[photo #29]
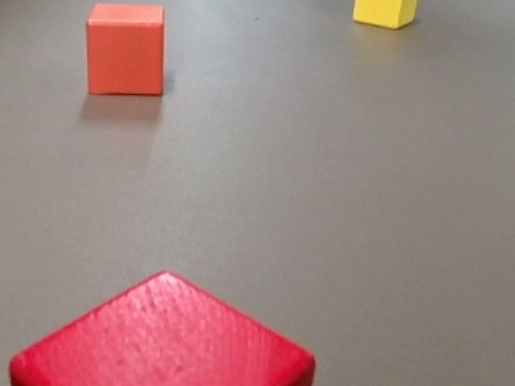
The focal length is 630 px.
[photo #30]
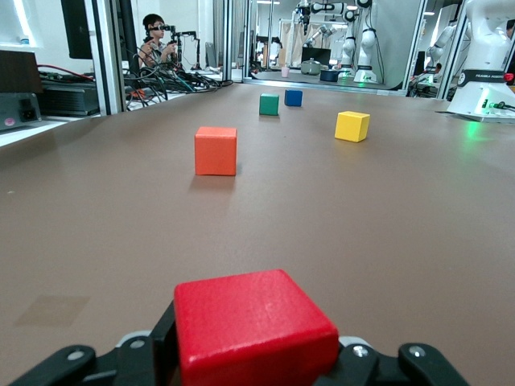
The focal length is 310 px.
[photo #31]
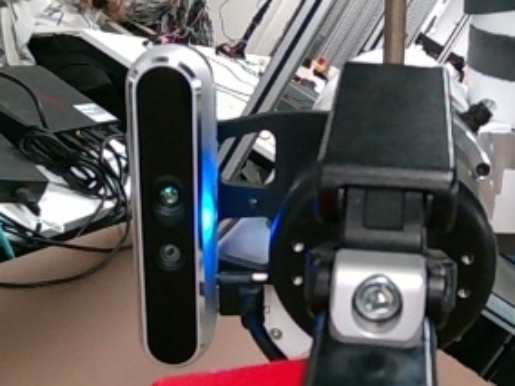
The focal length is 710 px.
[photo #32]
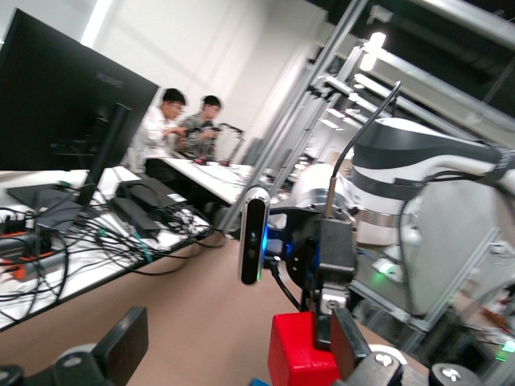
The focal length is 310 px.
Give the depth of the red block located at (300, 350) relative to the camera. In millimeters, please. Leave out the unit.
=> 237
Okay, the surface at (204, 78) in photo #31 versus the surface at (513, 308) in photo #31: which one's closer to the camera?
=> surface at (204, 78) in photo #31
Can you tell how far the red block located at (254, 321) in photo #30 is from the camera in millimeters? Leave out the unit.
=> 102
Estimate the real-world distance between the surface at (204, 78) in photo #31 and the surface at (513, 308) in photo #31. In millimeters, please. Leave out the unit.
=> 1708
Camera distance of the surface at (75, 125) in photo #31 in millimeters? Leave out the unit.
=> 1109
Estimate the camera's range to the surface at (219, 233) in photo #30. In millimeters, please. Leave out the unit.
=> 257
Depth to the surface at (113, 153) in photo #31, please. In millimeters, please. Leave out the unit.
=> 1158
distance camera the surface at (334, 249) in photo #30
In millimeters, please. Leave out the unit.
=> 245
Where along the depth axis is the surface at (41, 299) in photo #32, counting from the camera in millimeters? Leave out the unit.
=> 550
